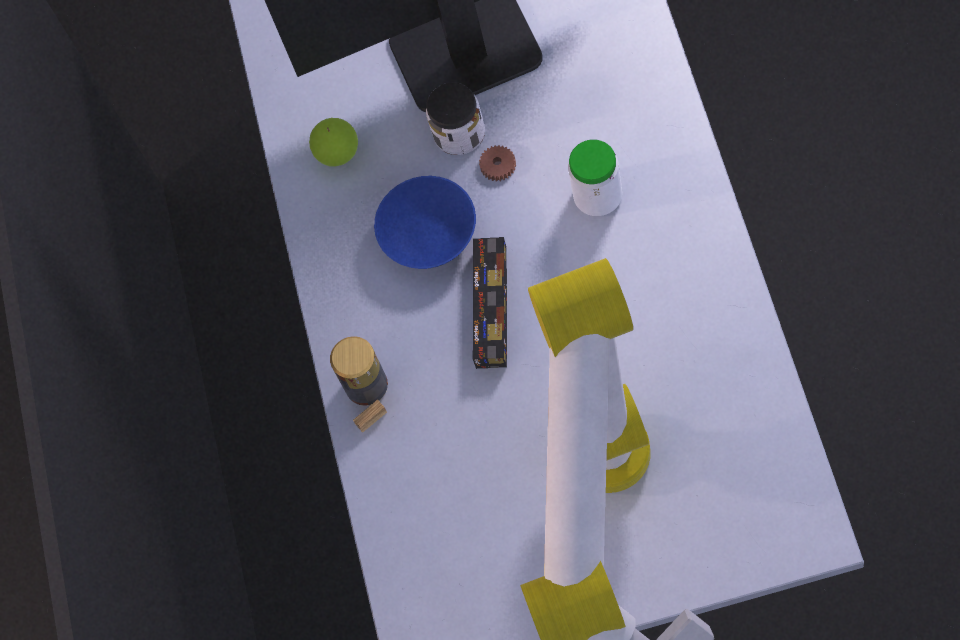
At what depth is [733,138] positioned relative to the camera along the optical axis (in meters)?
3.937

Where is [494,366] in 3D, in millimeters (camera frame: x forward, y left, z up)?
(2831, -22, -70)

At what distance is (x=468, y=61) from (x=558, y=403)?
96.7 cm

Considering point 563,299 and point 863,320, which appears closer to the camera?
point 563,299

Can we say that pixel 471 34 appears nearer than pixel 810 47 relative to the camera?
Yes

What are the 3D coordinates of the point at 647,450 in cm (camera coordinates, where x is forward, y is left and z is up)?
(271.9, -24.3, -18.9)

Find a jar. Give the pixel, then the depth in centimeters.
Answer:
[595,177], 280.5 centimeters

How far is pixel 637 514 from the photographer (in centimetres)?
271.9

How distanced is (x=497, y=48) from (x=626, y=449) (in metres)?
0.769

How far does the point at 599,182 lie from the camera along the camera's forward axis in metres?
2.812

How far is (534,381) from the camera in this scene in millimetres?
2820

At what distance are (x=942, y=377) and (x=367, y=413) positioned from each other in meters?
1.378

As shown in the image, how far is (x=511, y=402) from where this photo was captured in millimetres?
2812

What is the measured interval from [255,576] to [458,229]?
1085mm

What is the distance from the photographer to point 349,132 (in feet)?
9.716

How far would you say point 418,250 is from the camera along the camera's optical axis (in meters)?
2.927

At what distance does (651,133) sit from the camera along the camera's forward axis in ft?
9.706

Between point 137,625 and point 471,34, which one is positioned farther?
point 471,34
